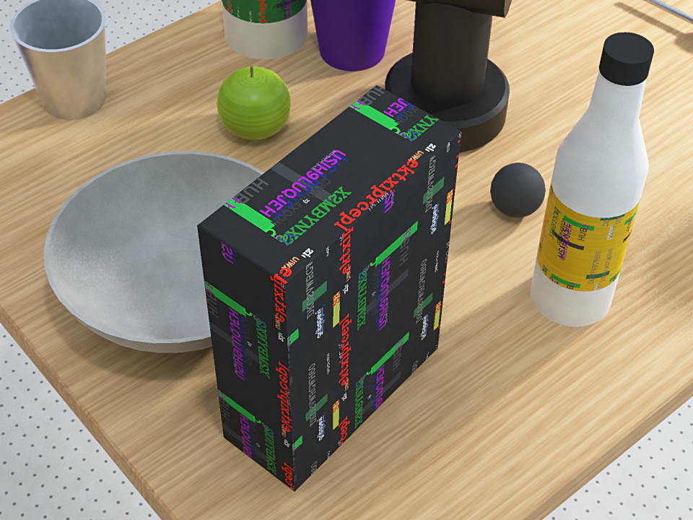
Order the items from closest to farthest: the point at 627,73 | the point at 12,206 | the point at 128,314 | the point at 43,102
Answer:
the point at 627,73 < the point at 128,314 < the point at 12,206 < the point at 43,102

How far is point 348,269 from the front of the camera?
66.3 centimetres

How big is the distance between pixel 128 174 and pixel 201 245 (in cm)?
26.5

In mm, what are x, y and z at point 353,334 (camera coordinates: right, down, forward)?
(4, 45, 714)

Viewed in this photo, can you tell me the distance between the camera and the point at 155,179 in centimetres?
90.4

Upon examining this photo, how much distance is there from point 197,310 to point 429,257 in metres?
0.201

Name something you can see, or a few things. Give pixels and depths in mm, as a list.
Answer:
- box [329, 281]: 652 mm
- bowl [142, 248]: 900 mm

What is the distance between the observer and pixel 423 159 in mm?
673

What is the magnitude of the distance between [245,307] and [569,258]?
260mm

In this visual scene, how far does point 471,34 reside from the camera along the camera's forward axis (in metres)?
0.915

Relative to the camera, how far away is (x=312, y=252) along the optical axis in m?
0.626

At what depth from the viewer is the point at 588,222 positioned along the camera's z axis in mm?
780

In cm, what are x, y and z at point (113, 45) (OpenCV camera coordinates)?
(-46.6, -43.0, 237.5)

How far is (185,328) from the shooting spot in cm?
85.2

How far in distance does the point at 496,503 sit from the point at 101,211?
36.2 cm

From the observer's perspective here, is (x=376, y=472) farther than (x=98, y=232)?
No

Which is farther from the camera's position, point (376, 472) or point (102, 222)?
point (102, 222)

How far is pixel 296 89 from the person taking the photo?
103.3 centimetres
